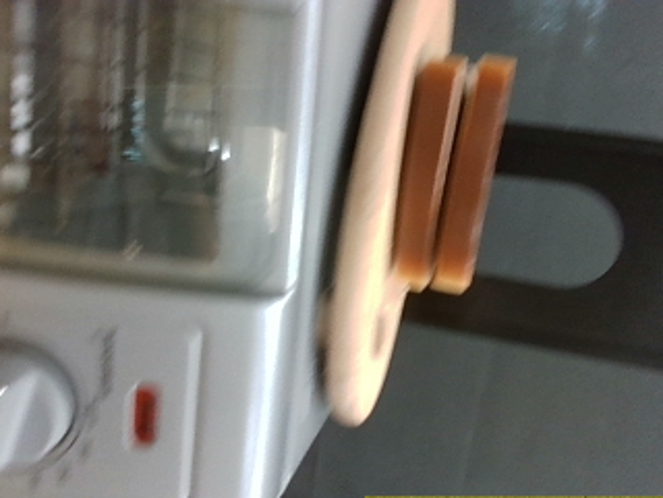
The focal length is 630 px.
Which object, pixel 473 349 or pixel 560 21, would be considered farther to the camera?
pixel 473 349

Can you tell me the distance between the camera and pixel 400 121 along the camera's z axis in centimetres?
21.0

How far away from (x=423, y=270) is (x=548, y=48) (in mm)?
306

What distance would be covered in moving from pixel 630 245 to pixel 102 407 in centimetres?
24.2

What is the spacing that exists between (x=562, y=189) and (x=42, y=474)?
15.84 inches

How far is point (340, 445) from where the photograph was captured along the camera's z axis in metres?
0.54

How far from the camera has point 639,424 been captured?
18.56 inches

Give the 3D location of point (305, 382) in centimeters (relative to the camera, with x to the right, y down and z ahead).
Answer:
(-1.2, 4.6, 21.2)

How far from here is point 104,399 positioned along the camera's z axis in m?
0.18

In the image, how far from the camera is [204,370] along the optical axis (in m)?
0.18

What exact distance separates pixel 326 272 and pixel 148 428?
0.07m

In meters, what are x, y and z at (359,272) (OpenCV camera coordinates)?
(0.006, 0.008, 0.201)

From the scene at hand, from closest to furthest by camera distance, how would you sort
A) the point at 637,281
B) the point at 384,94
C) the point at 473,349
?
the point at 384,94
the point at 637,281
the point at 473,349

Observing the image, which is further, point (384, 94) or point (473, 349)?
point (473, 349)

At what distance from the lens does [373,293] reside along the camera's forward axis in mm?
214

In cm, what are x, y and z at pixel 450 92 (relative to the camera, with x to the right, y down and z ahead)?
(3.6, -5.1, 21.2)

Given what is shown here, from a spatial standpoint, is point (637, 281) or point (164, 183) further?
point (637, 281)

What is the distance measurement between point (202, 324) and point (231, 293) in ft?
0.04

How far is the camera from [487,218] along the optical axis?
49.9 centimetres

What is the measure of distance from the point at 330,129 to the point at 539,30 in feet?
1.08

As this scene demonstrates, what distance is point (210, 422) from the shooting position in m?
0.19

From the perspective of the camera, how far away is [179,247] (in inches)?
7.20

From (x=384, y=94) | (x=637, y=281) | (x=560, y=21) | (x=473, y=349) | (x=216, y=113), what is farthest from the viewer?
(x=473, y=349)
